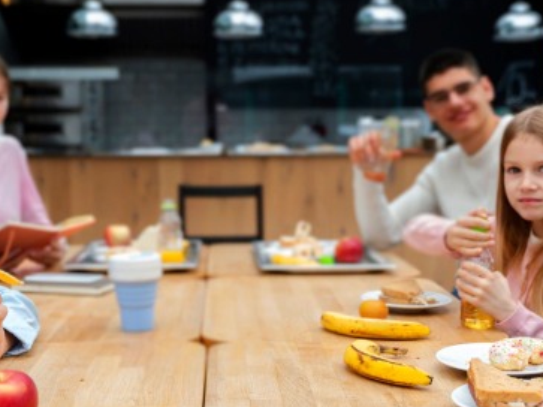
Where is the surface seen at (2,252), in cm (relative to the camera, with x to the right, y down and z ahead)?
(-73, 13, 219)

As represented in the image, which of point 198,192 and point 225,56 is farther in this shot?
point 225,56

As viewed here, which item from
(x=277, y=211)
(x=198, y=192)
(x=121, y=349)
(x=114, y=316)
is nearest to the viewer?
(x=121, y=349)

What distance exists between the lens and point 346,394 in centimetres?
129

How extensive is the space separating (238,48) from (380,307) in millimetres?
7930

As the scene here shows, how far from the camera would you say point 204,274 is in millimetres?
2431

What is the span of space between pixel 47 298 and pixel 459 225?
102 cm

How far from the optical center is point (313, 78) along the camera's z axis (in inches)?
377

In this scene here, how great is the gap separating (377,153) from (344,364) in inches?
54.7

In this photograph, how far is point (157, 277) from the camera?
169cm

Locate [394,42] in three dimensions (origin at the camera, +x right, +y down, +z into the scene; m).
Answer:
(1.41, -1.86, 9.61)

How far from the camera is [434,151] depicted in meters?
6.02

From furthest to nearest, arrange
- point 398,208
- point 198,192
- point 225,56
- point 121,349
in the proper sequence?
point 225,56 > point 198,192 > point 398,208 > point 121,349

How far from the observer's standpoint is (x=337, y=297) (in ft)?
6.79

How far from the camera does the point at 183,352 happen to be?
5.08 ft

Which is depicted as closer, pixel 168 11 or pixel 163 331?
pixel 163 331

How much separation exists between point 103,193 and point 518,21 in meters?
4.16

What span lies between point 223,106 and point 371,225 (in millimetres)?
6850

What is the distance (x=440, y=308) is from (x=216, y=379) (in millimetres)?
750

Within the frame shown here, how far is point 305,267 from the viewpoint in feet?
8.03

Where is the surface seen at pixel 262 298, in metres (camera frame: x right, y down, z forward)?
(-0.02, 0.24, 2.06)

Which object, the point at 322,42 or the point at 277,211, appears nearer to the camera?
the point at 277,211

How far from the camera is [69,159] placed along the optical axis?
5632 mm
